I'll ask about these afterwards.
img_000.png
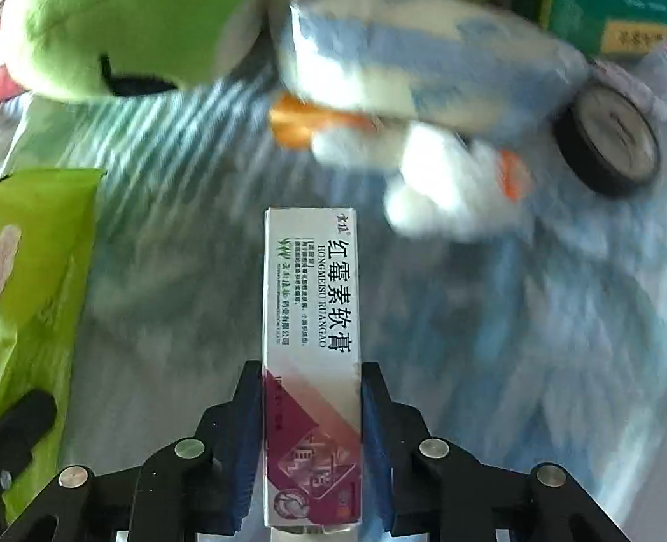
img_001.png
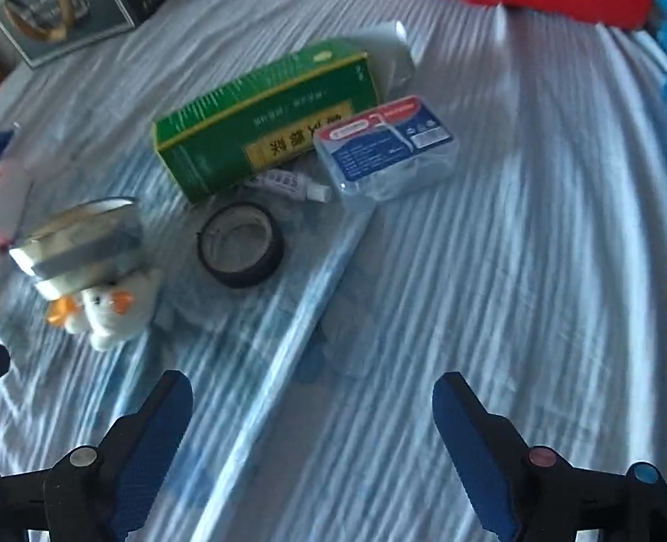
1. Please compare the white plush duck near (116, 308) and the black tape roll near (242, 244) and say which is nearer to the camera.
the white plush duck
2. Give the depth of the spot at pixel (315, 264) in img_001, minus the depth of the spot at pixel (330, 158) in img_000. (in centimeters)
10.8 cm
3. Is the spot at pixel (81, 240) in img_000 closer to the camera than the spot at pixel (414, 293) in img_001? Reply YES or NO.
YES
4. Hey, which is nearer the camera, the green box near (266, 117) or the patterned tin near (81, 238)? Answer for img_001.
the patterned tin
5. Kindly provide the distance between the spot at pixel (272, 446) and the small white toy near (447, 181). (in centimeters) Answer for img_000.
9.4 cm
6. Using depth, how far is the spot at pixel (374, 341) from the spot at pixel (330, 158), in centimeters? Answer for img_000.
6.2 cm
